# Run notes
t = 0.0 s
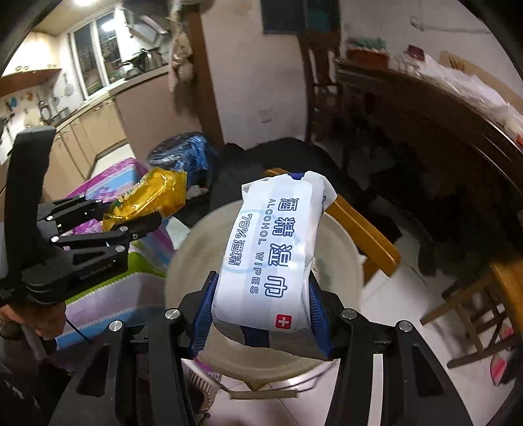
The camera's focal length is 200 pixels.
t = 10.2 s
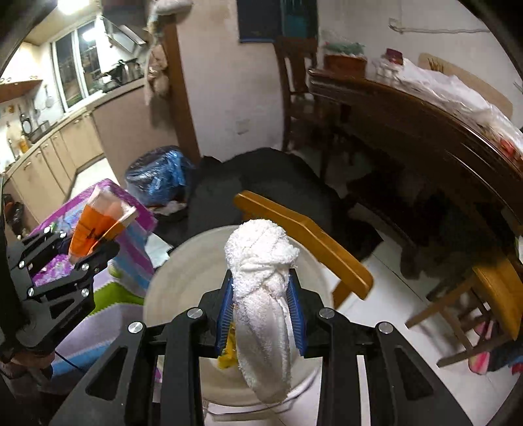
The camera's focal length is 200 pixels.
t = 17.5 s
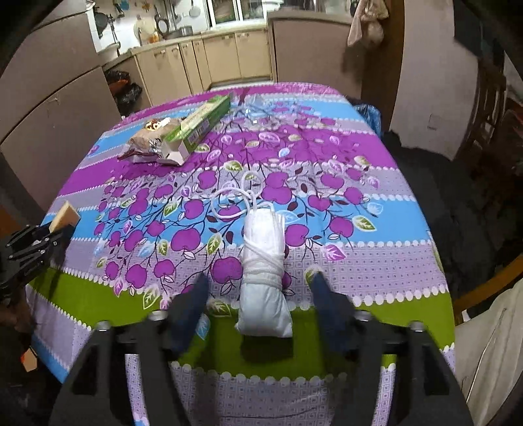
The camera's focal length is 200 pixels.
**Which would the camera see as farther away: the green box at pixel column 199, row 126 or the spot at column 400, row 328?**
green box at pixel column 199, row 126

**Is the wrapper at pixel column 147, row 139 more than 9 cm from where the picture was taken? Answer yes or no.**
Yes

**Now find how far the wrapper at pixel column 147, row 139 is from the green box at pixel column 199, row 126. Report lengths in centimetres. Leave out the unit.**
7.2

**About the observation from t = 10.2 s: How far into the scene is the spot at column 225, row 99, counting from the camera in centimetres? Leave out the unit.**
104.9

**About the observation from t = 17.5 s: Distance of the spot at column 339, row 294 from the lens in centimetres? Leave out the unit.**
8.8

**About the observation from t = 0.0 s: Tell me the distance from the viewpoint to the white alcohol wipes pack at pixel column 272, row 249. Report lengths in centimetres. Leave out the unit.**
10.5

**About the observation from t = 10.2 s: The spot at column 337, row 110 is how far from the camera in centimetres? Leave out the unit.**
60.5

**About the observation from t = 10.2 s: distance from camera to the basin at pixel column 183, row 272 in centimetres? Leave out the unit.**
31.7

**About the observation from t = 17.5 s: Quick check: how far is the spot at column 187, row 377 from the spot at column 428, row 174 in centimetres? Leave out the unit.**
102.2

